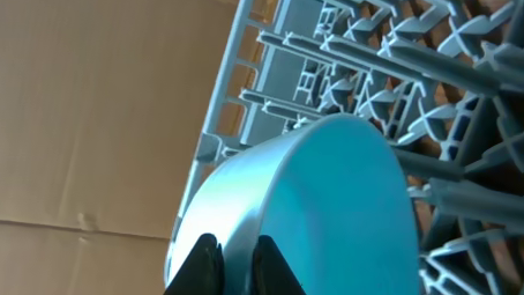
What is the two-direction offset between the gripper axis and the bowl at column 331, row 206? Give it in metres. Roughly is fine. right 0.04 m and down 0.03 m
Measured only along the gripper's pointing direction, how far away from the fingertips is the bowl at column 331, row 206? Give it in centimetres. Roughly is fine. 5 cm
